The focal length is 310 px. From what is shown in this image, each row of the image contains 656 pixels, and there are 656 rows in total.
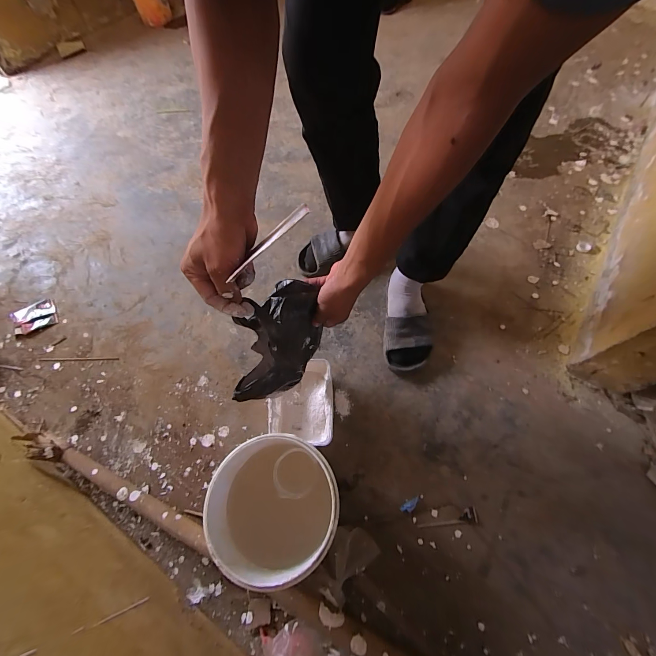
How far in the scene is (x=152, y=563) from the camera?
539 millimetres

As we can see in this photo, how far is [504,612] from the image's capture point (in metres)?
0.500

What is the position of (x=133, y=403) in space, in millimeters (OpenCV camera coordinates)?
(-423, 164, 673)

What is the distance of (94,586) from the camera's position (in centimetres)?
41.7

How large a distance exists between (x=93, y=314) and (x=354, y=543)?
787mm

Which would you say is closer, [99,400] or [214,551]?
[214,551]

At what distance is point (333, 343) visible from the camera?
28.41 inches

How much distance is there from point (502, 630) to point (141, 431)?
0.731 m

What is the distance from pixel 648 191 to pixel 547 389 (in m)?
0.557

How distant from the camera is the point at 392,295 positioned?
693 mm

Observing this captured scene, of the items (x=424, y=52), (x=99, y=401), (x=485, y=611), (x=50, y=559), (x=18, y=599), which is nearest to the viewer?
(x=18, y=599)

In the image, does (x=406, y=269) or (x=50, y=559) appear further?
(x=406, y=269)

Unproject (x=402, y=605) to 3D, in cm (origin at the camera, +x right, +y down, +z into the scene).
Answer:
(12.2, 45.4, 50.7)

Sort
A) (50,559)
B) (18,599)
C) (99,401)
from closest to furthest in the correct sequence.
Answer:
1. (18,599)
2. (50,559)
3. (99,401)

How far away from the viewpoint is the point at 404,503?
566mm

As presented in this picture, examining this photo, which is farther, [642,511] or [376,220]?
[642,511]

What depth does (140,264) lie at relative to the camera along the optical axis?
838mm

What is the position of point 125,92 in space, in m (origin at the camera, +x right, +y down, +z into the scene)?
(-0.811, -0.943, 1.240)

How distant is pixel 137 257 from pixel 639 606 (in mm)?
1254

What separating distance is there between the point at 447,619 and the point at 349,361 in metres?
0.464

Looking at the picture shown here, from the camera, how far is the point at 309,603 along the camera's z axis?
1.561 feet

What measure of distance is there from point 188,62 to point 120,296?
1.135 m

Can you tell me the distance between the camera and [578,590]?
50.7 centimetres
